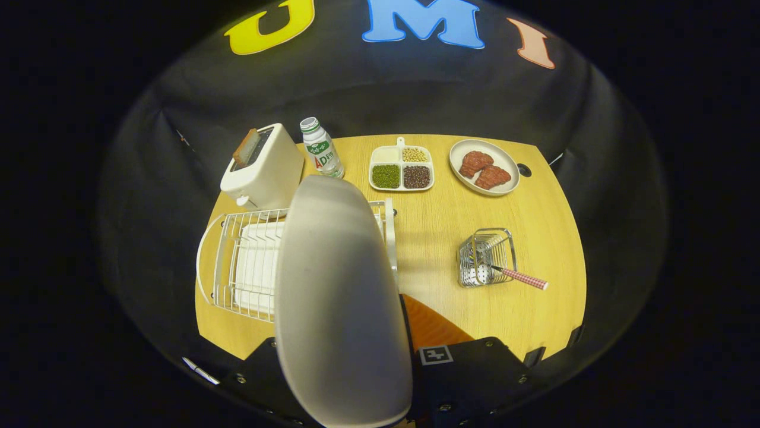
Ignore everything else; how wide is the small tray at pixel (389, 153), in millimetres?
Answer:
Around 158 millimetres.
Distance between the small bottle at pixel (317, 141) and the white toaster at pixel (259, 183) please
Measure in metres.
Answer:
Around 0.144 metres.
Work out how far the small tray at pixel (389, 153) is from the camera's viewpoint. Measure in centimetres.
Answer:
Around 48.5 centimetres.
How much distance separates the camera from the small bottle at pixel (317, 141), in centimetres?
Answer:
Around 33.3 centimetres.
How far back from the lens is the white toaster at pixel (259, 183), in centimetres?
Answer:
Around 30.3 centimetres.
